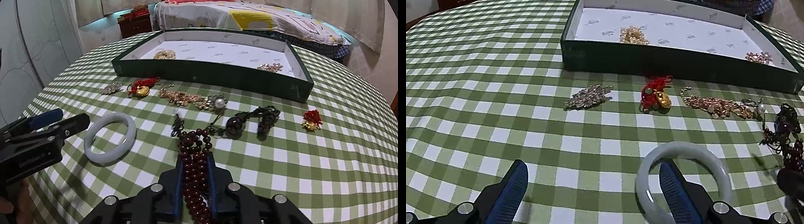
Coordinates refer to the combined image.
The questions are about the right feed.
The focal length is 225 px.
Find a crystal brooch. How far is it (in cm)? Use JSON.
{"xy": [587, 98], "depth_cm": 19.6}
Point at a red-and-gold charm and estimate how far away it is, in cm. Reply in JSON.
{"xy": [654, 99], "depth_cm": 19.0}
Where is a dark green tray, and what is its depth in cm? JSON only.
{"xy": [667, 59], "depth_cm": 21.0}
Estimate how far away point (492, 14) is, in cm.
36.5
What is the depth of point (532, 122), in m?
0.177
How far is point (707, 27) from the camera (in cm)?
34.8
